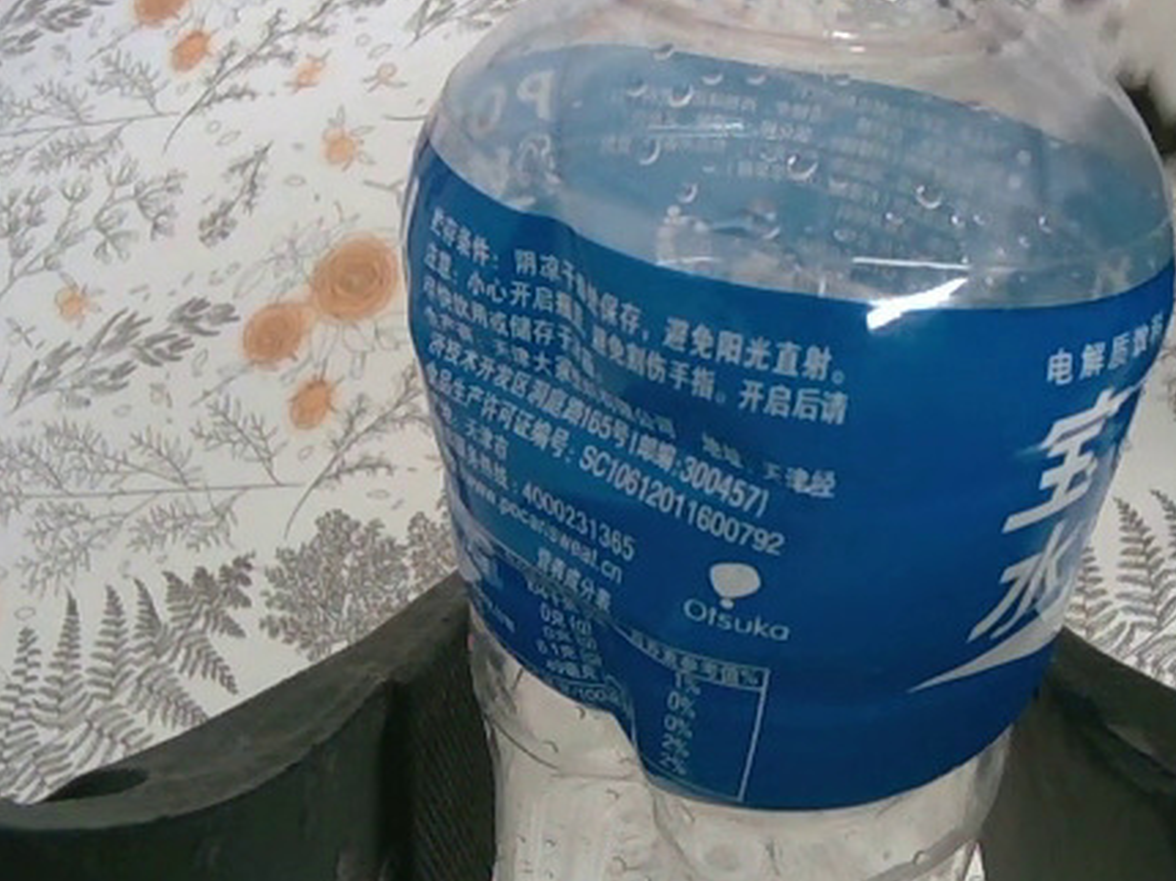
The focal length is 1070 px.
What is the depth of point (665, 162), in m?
0.076
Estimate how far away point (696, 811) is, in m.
0.097
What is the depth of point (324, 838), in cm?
8.2
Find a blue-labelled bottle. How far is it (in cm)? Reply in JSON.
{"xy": [794, 233], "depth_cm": 7.2}
